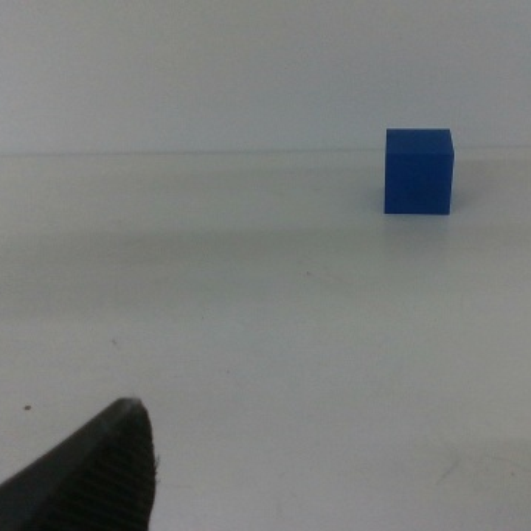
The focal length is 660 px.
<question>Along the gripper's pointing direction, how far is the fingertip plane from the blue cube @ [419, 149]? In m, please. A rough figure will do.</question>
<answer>0.40 m</answer>
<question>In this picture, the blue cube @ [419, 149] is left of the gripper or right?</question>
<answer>Right</answer>
